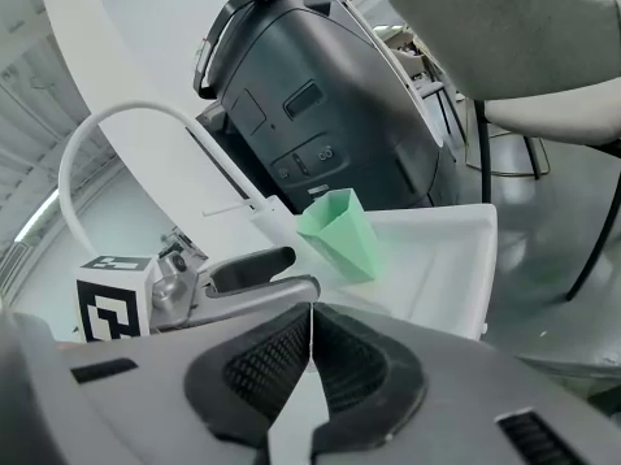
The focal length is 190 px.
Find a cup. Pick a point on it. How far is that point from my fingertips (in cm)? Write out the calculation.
Where the fingertips would meet: pixel (299, 296), depth ~ 10.7 cm
Cup: pixel (342, 234), depth ~ 16.8 cm
Forward = object depth - fingertip depth = 16.8 - 10.7 = 6.1 cm
Right of the fingertips ~ 3.4 cm
Down from the fingertips ~ -2.7 cm
Straight-line distance = sqrt(forward**2 + right**2 + down**2) = sqrt(6.1**2 + 3.4**2 + (-2.7)**2) = 7.5 cm
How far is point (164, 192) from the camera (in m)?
0.55
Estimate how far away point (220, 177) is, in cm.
66.0
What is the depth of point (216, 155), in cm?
23.2
